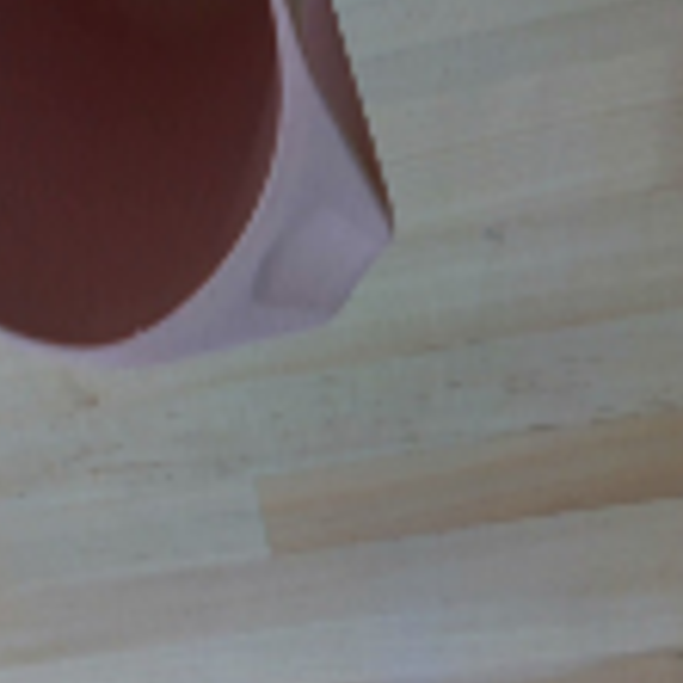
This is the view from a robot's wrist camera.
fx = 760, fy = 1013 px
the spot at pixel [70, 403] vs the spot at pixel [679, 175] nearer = spot at pixel [679, 175]
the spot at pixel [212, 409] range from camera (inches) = 11
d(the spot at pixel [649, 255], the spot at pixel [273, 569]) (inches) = 7
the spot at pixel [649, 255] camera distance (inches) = 10
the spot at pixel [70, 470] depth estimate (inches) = 12
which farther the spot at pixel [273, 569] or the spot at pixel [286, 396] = spot at pixel [273, 569]
